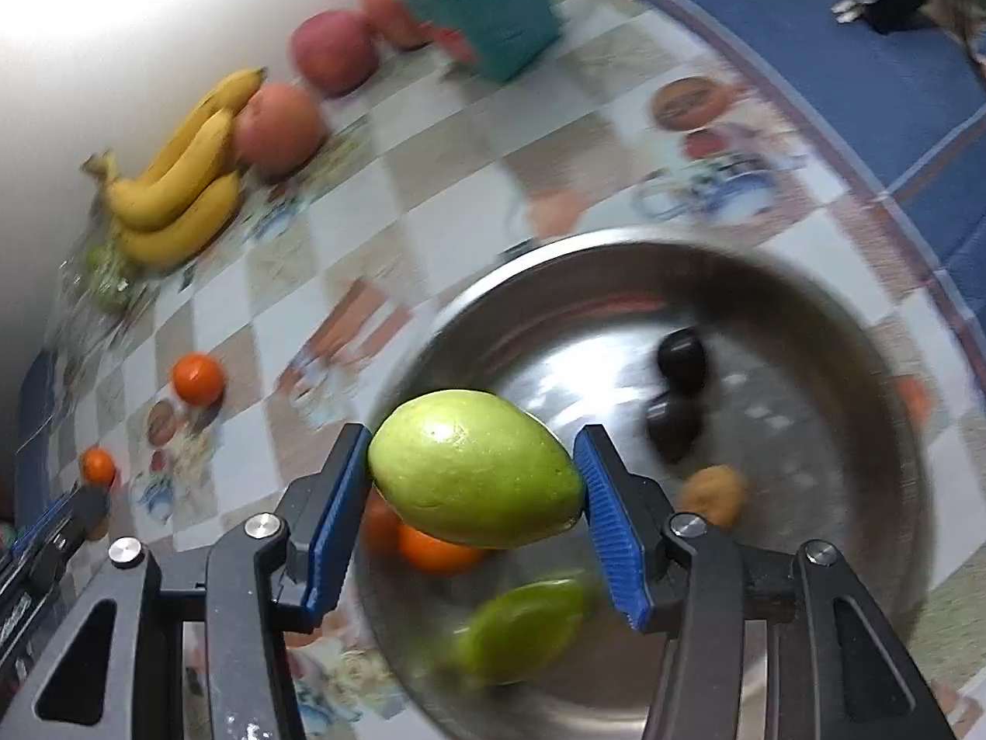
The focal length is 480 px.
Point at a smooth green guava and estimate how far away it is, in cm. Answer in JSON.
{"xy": [471, 466], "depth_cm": 9.8}
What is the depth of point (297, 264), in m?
0.31
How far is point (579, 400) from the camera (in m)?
0.20
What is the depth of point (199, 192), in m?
0.35
